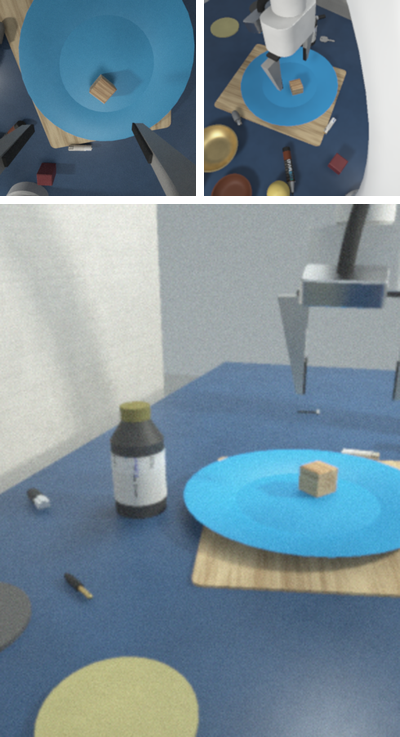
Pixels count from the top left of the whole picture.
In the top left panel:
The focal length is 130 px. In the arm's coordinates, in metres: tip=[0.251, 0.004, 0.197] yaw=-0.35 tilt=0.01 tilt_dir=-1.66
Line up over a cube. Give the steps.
Cube: pixel (102, 89)
Where the gripper would land: (88, 92)
Error right in the picture ≈ 0.022 m
Error up in the picture ≈ 0.013 m
Picture right, in the arm's axes = (cos(yaw), sin(yaw)) = (cos(-0.35), sin(-0.35)) = (0.939, -0.343)
Picture up, in the arm's axes = (-sin(yaw), cos(yaw)) = (0.343, 0.939)
Move = error right × picture right + error up × picture up = 0.022 × (0.939, -0.343) + 0.013 × (0.343, 0.939) = (0.025, 0.005) m
Target = tip + move = (0.251, 0.004) + (0.025, 0.005) = (0.276, 0.009) m
Length of the move = √(0.025² + 0.005²) = 0.025 m
Lined up to begin with (within 0.02 m)? 0.025 ≥ 0.02, so no
